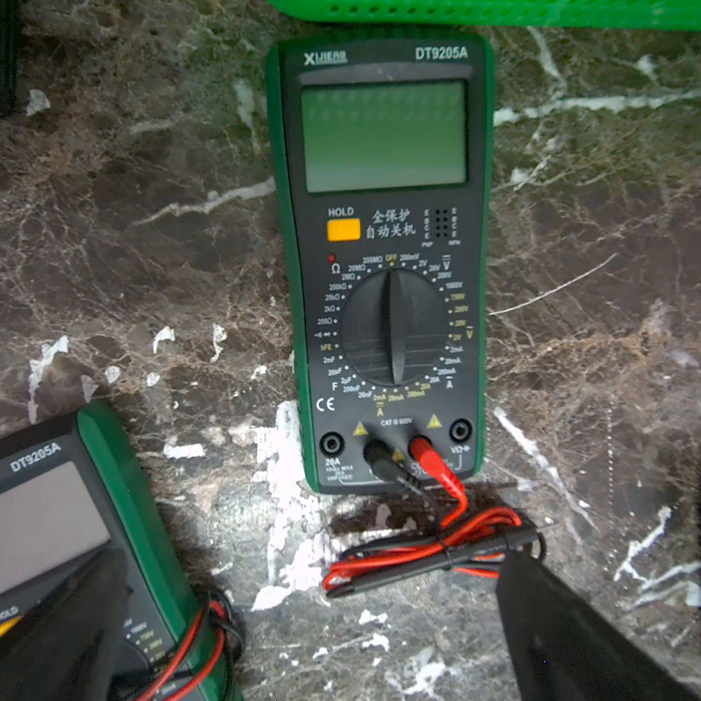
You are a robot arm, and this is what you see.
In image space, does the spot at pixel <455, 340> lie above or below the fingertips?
above
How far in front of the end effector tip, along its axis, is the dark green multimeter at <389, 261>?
8.9 cm
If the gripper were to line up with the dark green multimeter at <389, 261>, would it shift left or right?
right
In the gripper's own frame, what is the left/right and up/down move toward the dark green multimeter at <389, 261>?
right 3.1 cm, then up 4.8 cm
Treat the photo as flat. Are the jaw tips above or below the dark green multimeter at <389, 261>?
below
